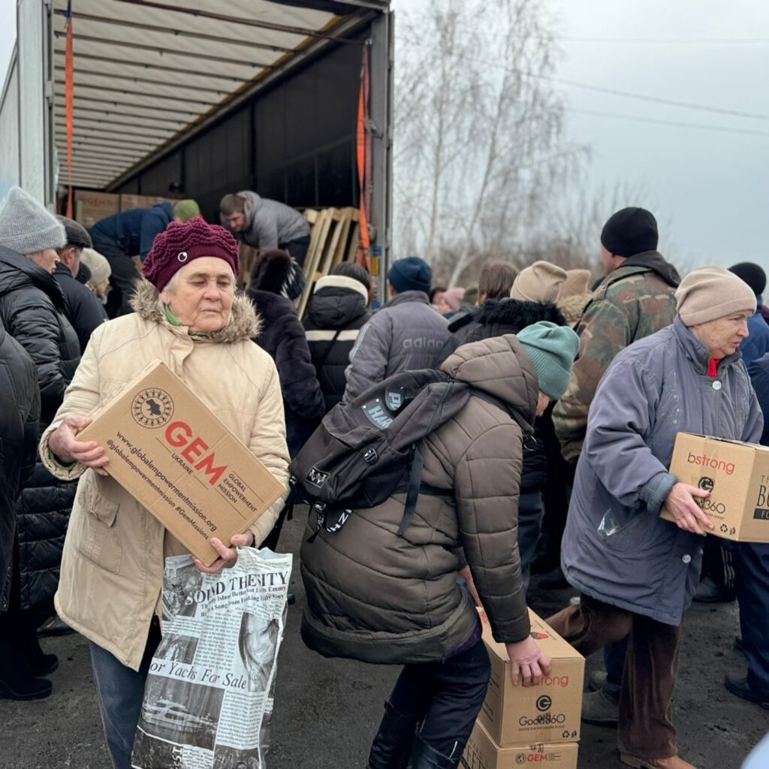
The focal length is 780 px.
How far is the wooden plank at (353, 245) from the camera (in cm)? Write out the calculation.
Endpoints: (359, 223), (350, 261)
Real size ≈ 37.5 cm
Size in pixels = √((359 - 350)² + (261 - 223)²) = 39 px
Distance = focal length × real size / size in pixels = 780 × 37.5 / 39 = 750.0 cm
